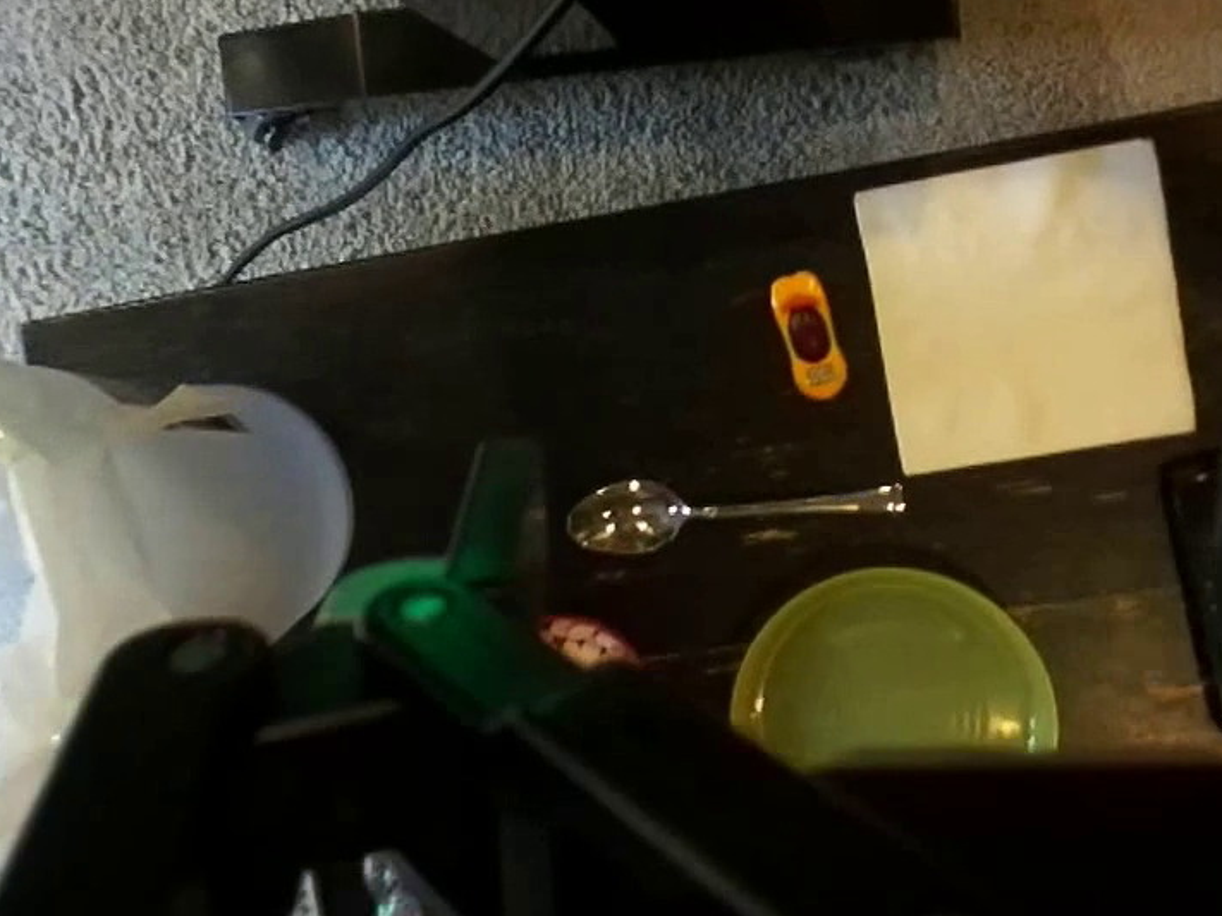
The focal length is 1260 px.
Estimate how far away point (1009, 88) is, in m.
1.104
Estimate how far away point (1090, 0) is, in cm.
108.6
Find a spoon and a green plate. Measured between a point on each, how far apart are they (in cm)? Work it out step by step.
Spoon: pixel (631, 514), depth ≈ 75.5 cm
Green plate: pixel (898, 660), depth ≈ 73.8 cm
Offset across the image ≈ 17.7 cm
Depth offset = 75.5 - 73.8 = 1.7 cm
Straight-line distance = √(offset across the image² + depth offset²) = √(17.7² + 1.7²) = 17.8 cm
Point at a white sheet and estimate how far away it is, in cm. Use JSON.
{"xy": [1030, 305], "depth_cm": 71.6}
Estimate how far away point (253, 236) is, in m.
1.229
